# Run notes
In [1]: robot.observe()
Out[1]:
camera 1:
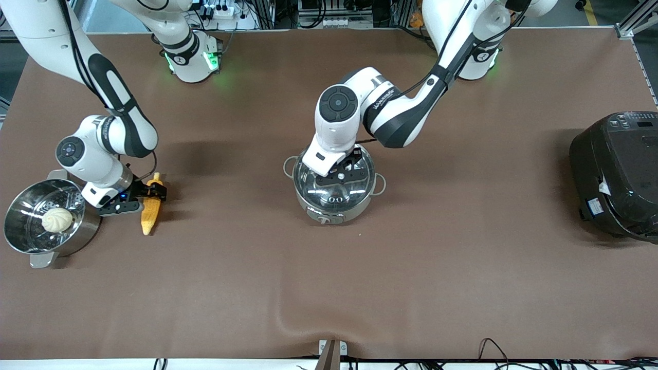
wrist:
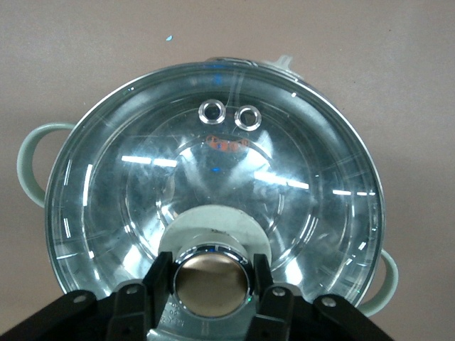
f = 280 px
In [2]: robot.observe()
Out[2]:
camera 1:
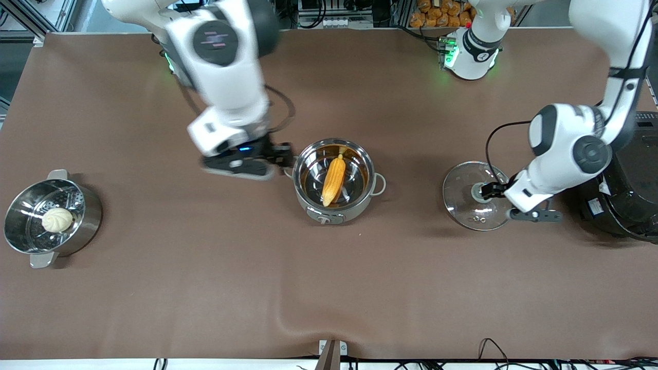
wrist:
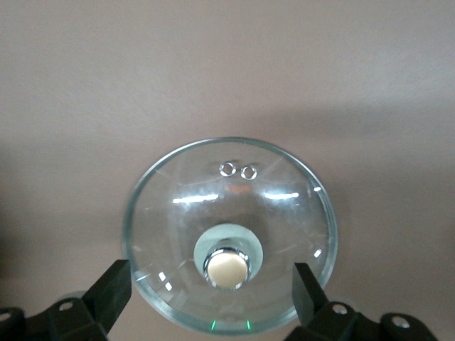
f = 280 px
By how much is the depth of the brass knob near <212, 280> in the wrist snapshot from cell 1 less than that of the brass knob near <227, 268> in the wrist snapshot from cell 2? 12.0 cm.
